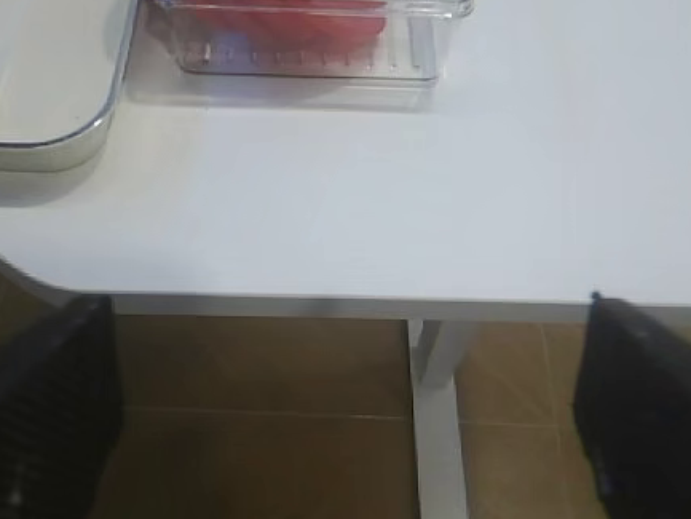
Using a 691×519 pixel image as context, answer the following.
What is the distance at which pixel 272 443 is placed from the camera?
1048mm

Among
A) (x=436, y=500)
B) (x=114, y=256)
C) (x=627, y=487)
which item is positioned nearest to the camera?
(x=627, y=487)

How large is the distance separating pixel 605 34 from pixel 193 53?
0.210 m

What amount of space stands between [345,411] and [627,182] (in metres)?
0.774

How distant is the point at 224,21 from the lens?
0.328 m

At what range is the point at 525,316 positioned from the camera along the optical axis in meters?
0.318

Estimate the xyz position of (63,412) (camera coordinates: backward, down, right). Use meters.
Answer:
(-0.102, 0.019, -0.036)

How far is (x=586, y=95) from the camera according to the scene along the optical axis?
1.219 feet

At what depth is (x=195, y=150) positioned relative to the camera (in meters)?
0.334

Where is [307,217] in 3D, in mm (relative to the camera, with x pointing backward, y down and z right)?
(-320, -17, -16)

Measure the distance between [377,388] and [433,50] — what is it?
774mm

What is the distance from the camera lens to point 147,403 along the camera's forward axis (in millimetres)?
1061

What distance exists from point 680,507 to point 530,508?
995mm

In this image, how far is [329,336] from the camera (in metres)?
1.117

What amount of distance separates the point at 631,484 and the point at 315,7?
260 mm

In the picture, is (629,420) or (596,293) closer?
(629,420)

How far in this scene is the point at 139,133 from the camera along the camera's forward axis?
0.336 m

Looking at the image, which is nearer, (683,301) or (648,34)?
(683,301)

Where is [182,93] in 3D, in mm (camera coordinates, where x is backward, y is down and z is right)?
(-351, -76, -74)

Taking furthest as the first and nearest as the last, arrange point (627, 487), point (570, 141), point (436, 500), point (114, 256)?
point (436, 500) → point (570, 141) → point (114, 256) → point (627, 487)

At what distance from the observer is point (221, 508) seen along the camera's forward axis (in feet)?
3.305

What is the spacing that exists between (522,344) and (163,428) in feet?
1.674
